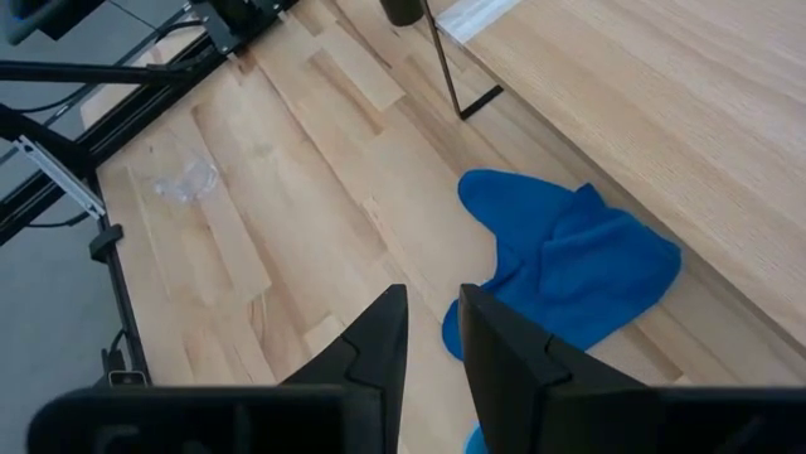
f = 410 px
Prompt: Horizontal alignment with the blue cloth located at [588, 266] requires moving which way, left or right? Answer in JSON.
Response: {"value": "right"}

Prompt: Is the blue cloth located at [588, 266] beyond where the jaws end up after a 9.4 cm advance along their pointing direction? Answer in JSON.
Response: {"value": true}

